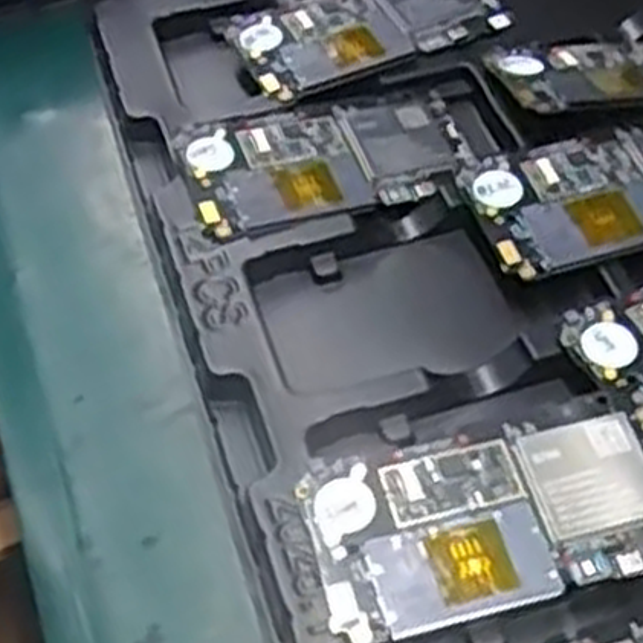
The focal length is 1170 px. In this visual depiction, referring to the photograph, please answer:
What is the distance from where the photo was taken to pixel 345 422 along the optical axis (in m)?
0.421

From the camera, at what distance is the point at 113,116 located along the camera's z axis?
21.12 inches

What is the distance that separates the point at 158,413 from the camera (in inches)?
17.55

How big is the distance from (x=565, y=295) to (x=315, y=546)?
14.2 centimetres

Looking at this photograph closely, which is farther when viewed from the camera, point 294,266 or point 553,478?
point 294,266

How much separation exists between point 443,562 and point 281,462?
0.067 meters

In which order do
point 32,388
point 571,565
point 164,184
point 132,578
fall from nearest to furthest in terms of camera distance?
1. point 571,565
2. point 132,578
3. point 32,388
4. point 164,184

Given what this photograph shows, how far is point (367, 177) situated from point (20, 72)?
0.190 meters

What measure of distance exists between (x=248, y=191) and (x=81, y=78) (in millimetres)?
128

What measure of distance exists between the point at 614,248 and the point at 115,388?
0.203m

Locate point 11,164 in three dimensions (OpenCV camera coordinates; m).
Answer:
(-0.142, -0.072, 0.534)

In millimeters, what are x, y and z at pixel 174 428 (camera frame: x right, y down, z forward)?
(-55, 40, 441)

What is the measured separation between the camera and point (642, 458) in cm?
39.7

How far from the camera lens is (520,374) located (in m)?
0.434

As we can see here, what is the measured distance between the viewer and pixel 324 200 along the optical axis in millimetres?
485

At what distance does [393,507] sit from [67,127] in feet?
0.867

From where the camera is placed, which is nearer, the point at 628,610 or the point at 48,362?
the point at 628,610

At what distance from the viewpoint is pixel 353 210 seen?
485 millimetres

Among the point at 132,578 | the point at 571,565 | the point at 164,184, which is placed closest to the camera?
the point at 571,565

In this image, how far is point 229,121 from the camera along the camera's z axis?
519 millimetres

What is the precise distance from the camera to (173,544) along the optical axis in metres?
0.414

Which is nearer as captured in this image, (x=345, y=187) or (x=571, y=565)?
(x=571, y=565)

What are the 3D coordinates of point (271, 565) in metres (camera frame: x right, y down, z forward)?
(-0.017, 0.080, 0.388)
